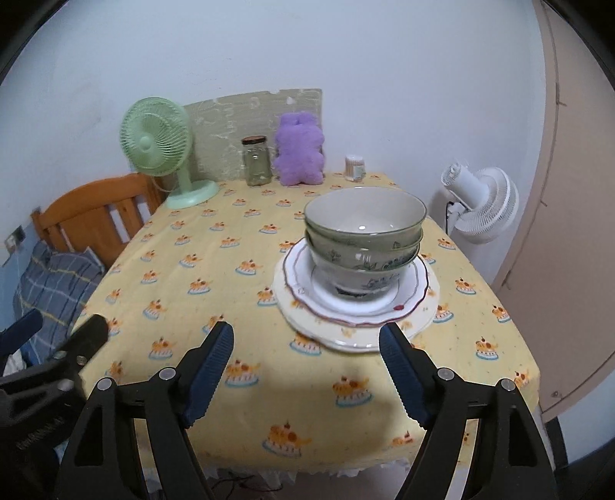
Prompt: I'd like the distance from the camera to the spot at (348, 144).
Response: 27 inches

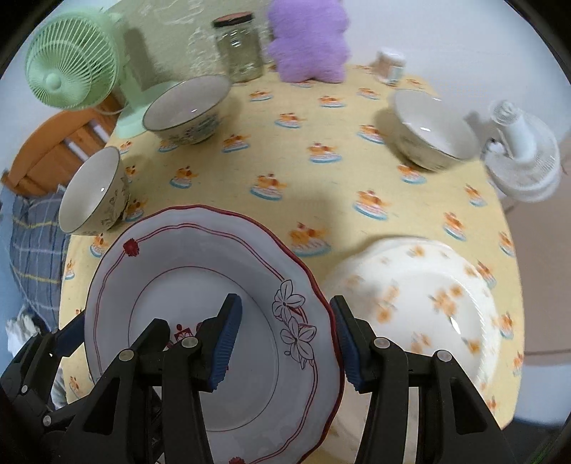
Prompt: I'd like the distance from the camera to the spot at (335, 152).
Response: 10 inches

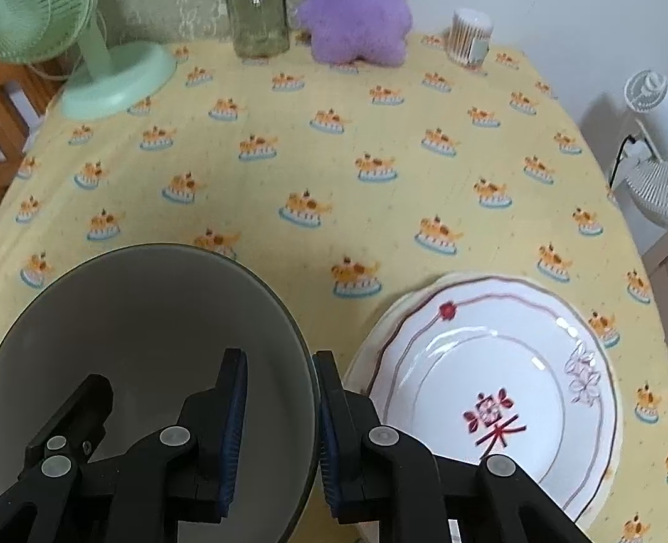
Prompt: I'd like the distance from the camera to the spot at (92, 368).
Response: 5 inches

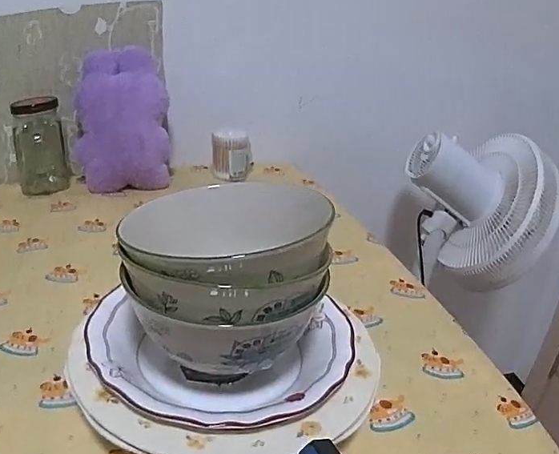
Prompt: I'd like the distance from the camera to the spot at (72, 309).
Response: 16 inches

